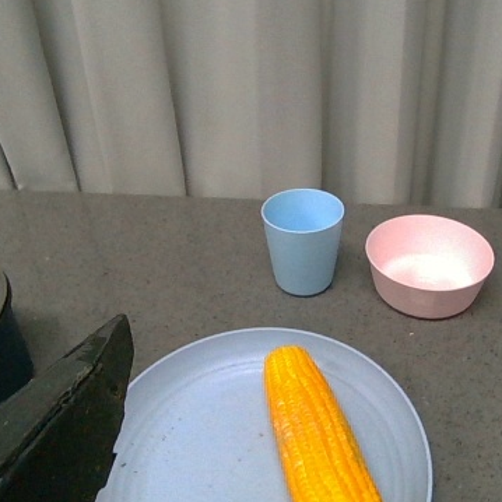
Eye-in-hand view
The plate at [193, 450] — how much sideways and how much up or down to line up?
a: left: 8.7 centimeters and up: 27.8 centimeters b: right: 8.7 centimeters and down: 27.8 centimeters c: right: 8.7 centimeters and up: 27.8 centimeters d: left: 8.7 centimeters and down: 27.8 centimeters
d
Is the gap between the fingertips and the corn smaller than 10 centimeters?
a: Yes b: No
b
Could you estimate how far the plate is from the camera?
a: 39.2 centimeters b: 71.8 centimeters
a
